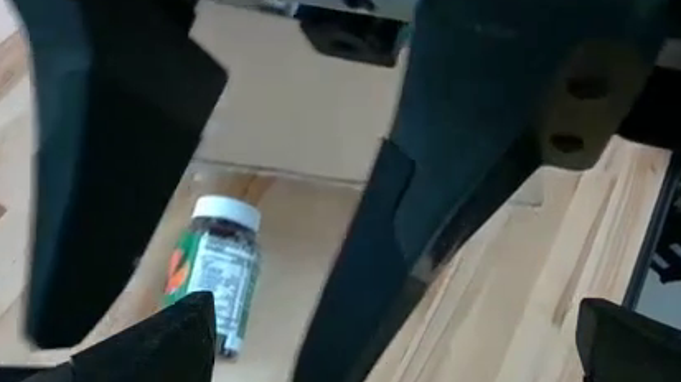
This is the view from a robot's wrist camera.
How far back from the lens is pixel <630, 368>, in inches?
Around 3.4 in.

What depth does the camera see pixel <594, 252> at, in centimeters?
Estimated at 58.6 cm.

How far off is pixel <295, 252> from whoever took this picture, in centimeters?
Estimated at 46.1 cm.

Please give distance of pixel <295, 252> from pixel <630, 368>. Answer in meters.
Close to 0.386 m.

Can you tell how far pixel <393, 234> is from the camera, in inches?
It's roughly 3.2 in from the lens.

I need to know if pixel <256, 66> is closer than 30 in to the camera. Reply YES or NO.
YES

